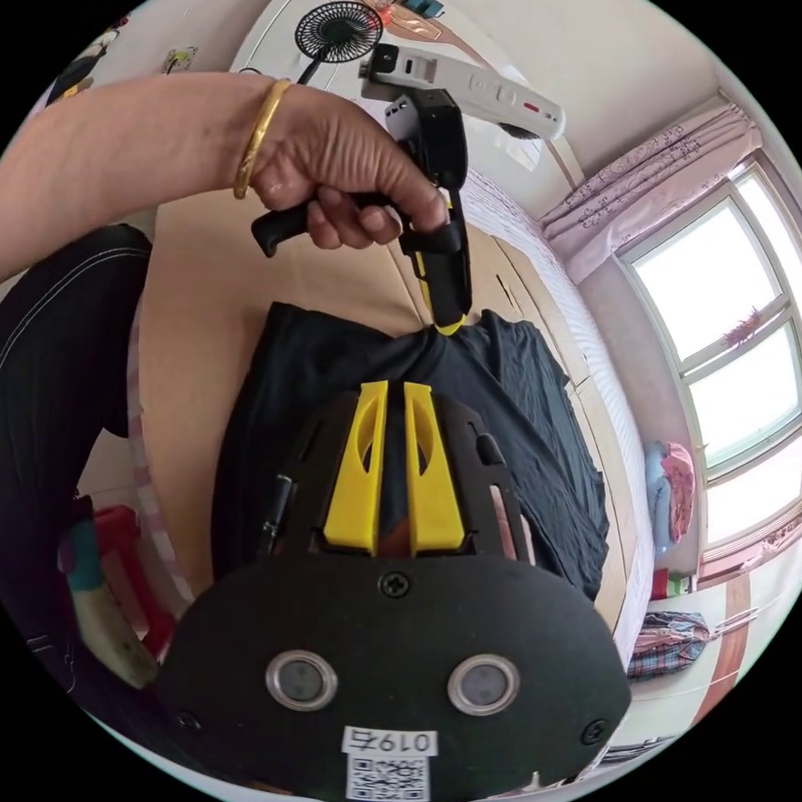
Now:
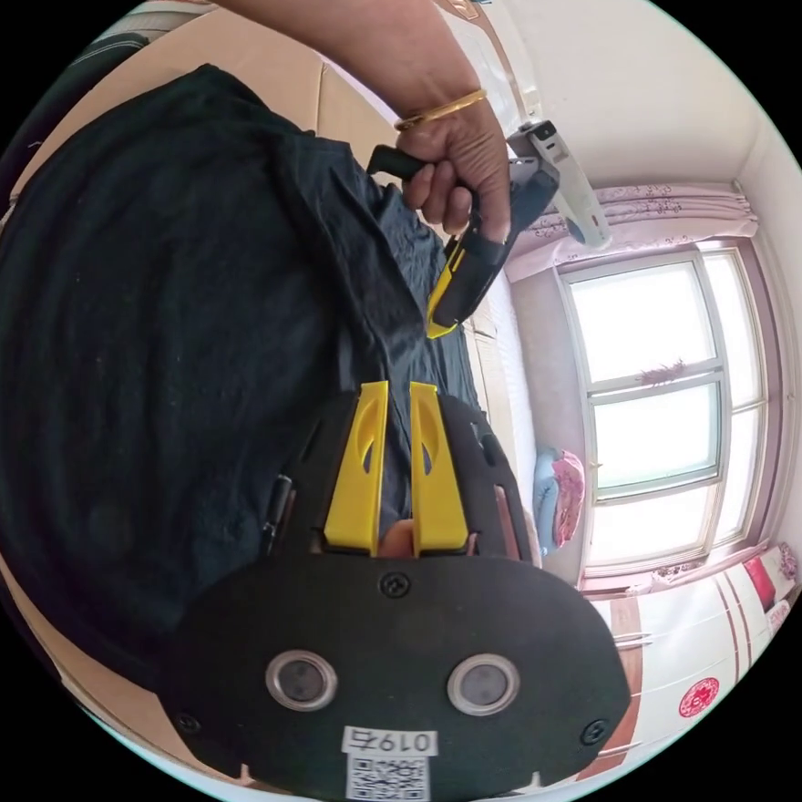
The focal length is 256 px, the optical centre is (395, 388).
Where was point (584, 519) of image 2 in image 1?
[698, 506]
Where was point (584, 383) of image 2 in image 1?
[674, 364]
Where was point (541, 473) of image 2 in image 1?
[653, 475]
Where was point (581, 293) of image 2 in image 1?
[645, 270]
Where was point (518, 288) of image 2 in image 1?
[585, 287]
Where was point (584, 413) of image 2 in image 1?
[681, 396]
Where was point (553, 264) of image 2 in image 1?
[611, 252]
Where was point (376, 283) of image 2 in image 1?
[523, 456]
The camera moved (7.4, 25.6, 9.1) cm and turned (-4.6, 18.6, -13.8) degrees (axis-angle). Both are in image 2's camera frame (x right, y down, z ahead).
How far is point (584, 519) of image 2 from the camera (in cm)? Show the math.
Match in image 1: (698, 506)
Lens distortion: too large to triangulate
Depth by eye ≈ 215.8 cm
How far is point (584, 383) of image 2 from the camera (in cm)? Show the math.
Match in image 1: (674, 364)
Lens distortion: too large to triangulate
Depth by eye ≈ 225.5 cm
